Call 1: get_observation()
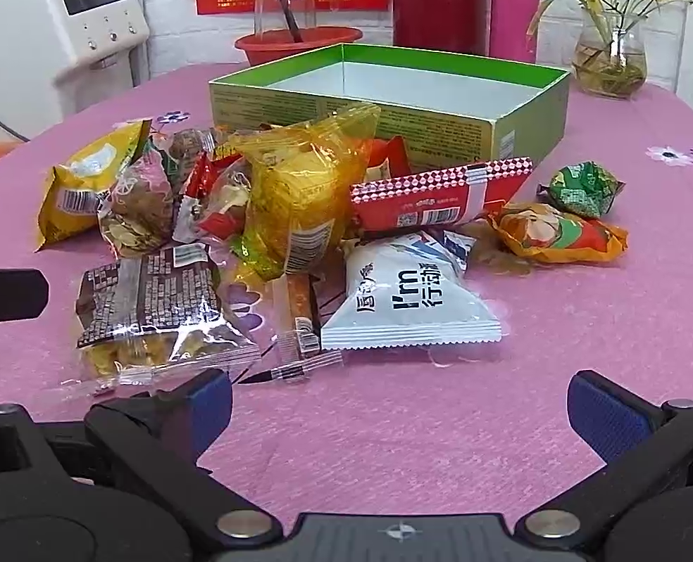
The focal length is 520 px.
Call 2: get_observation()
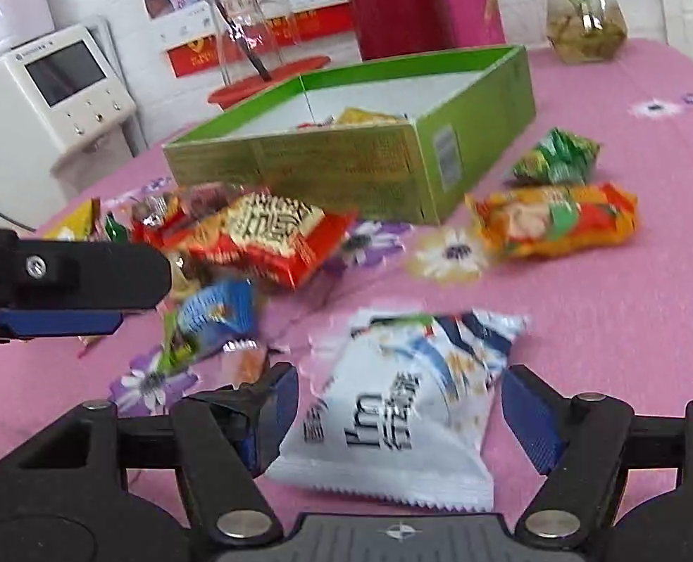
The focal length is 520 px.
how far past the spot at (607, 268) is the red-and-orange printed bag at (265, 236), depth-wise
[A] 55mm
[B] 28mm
A
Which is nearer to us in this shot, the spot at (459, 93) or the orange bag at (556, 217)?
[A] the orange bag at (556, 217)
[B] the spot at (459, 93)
A
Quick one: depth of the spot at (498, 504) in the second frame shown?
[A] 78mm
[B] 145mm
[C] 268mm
B
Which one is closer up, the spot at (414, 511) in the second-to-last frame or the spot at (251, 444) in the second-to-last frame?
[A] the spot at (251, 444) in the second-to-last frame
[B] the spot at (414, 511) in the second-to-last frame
B
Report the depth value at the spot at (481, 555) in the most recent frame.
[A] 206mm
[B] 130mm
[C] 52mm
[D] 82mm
C
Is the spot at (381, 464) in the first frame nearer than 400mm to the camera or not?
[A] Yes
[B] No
A
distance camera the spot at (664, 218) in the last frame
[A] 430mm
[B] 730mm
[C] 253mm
C
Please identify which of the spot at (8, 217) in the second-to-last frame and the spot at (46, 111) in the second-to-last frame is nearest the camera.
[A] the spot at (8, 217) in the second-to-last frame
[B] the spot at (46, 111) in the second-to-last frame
A
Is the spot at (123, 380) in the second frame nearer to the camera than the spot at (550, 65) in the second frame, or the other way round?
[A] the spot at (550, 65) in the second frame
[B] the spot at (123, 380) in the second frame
B
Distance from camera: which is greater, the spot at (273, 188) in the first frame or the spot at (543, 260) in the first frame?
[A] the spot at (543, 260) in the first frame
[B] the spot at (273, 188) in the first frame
A
